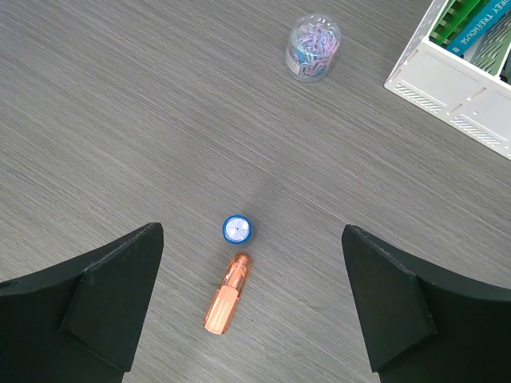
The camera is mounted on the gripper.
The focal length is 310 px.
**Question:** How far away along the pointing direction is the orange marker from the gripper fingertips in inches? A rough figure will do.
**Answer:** Roughly 2 inches ahead of the tips.

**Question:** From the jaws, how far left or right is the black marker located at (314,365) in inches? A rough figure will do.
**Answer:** I can't spot any black marker.

